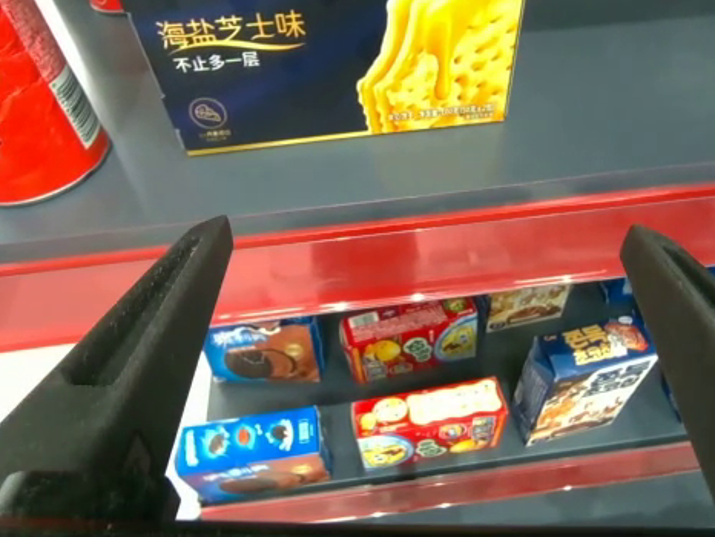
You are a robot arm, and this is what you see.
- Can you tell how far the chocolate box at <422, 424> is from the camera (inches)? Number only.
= 18.1
